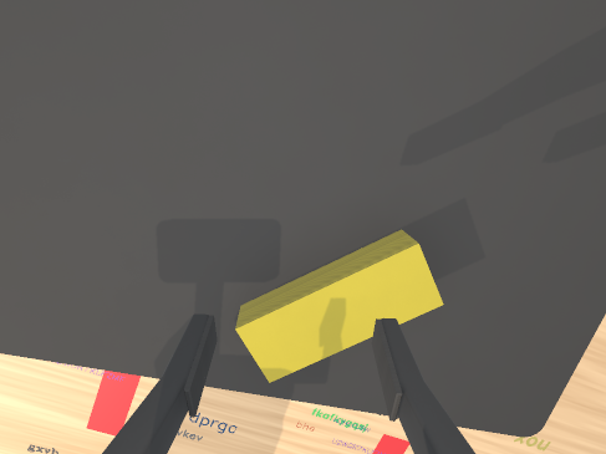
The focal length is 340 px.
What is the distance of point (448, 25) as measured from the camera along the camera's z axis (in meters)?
0.179

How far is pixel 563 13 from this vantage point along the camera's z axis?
18.1 cm

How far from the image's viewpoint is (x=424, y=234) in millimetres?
210

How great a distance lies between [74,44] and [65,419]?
240mm

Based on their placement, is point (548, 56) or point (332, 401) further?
point (332, 401)

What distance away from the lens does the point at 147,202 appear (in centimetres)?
19.4

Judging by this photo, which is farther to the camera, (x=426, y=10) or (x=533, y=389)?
(x=533, y=389)

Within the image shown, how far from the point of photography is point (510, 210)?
21.0cm

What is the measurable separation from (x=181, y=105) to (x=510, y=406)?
1.003ft

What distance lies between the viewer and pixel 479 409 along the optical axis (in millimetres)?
251

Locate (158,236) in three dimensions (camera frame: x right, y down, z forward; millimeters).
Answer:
(-86, 6, 200)

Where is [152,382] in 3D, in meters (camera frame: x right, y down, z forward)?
(-0.103, 0.106, 0.227)

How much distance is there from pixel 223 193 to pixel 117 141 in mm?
63

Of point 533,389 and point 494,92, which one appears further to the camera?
point 533,389

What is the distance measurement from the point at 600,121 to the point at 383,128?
12.7 centimetres

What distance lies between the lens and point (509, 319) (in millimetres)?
231

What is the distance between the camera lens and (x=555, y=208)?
0.693 ft
